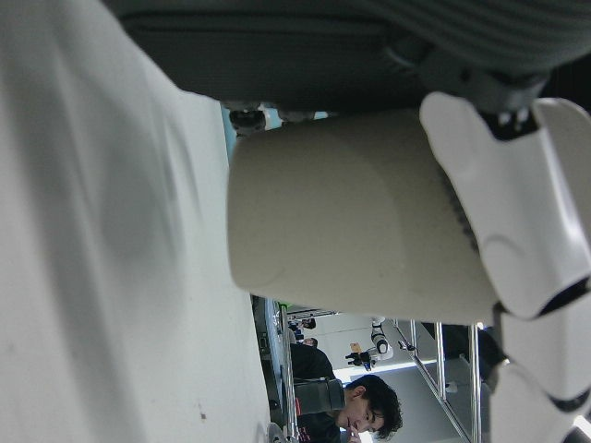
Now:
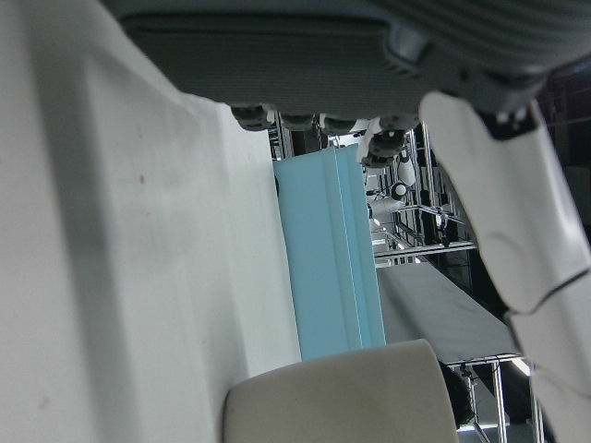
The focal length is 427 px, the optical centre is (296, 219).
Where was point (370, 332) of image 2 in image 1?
hidden
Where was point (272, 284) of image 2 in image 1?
[200, 117]
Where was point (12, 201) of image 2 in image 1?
out of view
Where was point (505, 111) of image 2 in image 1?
on the gripper
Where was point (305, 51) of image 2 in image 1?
on the gripper
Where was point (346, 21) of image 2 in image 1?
on the gripper
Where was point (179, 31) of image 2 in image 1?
on the gripper
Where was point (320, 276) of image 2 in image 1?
hidden
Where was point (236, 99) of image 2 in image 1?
on the gripper
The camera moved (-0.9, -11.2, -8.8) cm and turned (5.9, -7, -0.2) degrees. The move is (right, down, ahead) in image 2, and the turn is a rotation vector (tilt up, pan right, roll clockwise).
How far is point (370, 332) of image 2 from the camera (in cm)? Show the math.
In image 1: hidden, so can't triangulate
Depth by eye ≈ 59.8 cm
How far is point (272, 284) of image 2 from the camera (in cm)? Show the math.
In image 1: (200, 117)
Lens distortion: small
With the camera's turn undone = (200, 117) rotated by (-5.9, 7, 0.2) degrees = (255, 164)
Disparity in y = 164 - 284 = -120 px
Pixels from centre = 164 - 219 = -55 px
Depth = (focal length * move down - pixels from centre * move ahead) / disparity = (427 * (-11.2) - (-55) * (-8.8)) / (-120) = (-4782.4 - 484) / (-120) = -5266.4 / (-120) = 43.9 cm
